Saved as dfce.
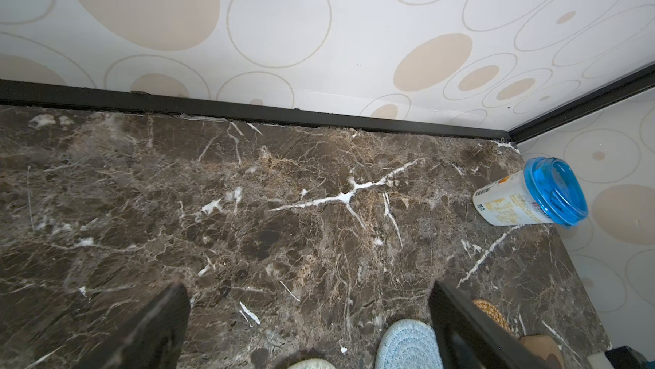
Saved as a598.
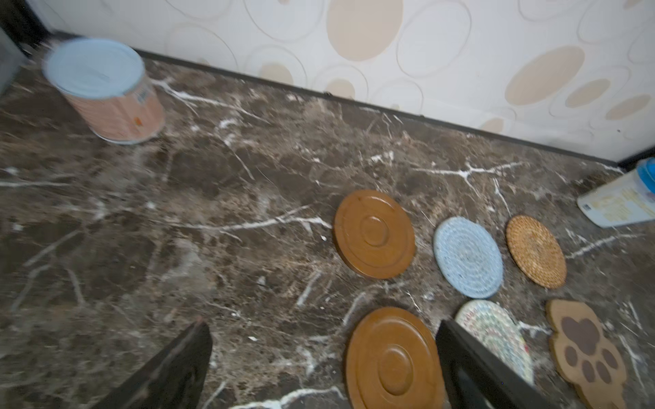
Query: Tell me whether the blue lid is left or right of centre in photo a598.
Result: left
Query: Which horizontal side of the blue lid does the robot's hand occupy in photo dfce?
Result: left
